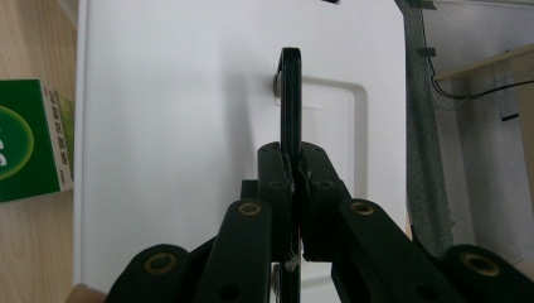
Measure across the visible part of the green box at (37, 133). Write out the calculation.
True size ≈ 8.3 cm
Edges: (37, 80), (37, 195)
Size in pixels = 195 − 80 = 115 px
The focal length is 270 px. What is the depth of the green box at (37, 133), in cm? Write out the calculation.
Distance = focal length × true size / size in pixels = 270 × 8.3 / 115 = 19.5 cm
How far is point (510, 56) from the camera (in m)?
1.122
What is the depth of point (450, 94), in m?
1.413
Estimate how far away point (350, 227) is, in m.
0.064
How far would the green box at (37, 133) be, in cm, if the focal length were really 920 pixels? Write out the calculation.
Distance = focal length × true size / size in pixels = 920 × 8.3 / 115 = 66.4 cm
